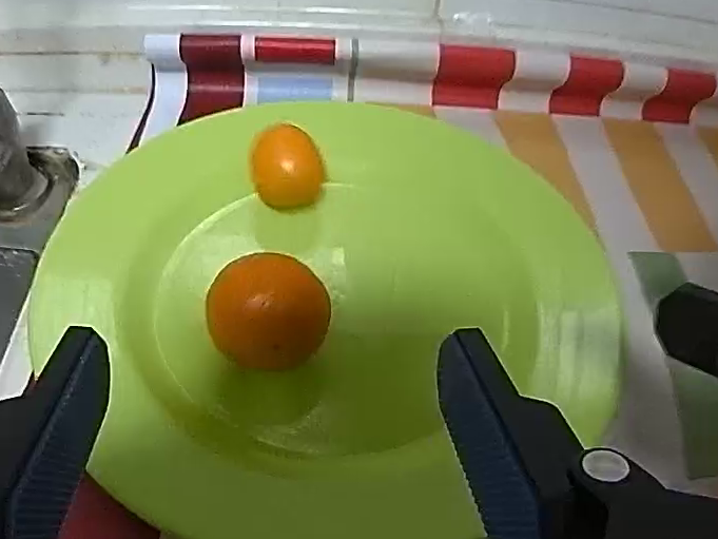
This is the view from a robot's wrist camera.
(1) Suppose the faucet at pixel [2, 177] is pushed on its right side, camera view. Does it slide toward the small orange at pixel [266, 306]?
Solution: no
(2) To get the faucet out of the picture by the shortest sideways route, do I slide it left or right?
Solution: left
